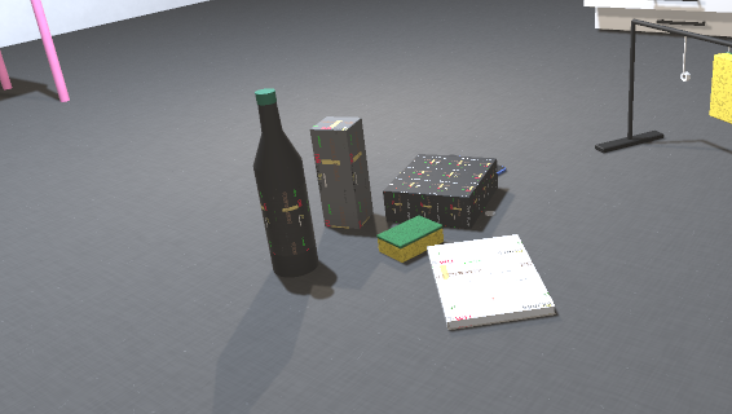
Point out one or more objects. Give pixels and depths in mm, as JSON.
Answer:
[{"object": "box", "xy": [442, 190], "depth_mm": 1290}, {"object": "book", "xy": [488, 282], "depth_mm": 1086}]

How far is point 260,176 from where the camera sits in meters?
1.139

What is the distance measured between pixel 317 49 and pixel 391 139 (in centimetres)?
109.5

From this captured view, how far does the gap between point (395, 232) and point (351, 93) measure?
99.4cm

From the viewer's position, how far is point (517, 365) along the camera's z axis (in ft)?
3.029

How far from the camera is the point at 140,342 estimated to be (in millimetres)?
1088

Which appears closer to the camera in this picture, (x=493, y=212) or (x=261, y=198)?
(x=261, y=198)

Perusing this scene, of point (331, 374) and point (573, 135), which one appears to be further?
point (573, 135)

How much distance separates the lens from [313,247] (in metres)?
1.208

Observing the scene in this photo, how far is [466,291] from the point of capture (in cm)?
107.1

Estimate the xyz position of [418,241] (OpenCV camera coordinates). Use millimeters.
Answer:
(87, 57, 1209)

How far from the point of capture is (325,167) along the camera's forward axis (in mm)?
1302

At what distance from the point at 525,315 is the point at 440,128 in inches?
33.22

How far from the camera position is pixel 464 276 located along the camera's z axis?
1.111 m

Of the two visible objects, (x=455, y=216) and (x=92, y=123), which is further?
(x=92, y=123)

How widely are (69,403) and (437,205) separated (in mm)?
641

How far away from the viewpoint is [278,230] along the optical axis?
117.0 cm

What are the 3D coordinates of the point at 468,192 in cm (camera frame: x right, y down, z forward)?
(18.0, -2.6, 127.2)
